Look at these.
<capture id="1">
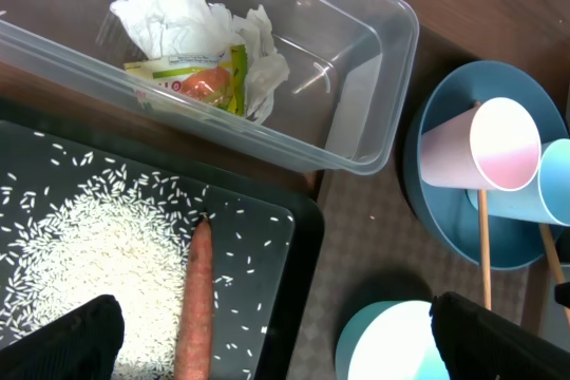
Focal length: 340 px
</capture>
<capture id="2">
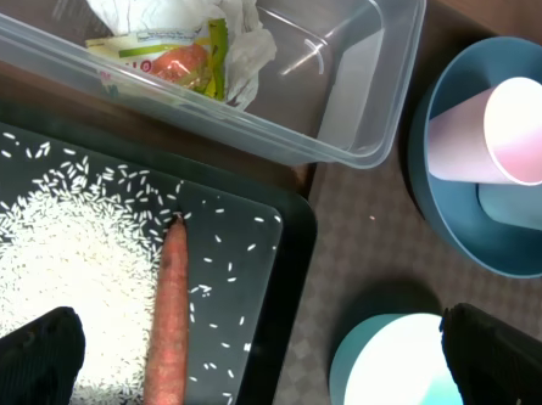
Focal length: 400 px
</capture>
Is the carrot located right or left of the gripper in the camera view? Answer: left
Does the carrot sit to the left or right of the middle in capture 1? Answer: left
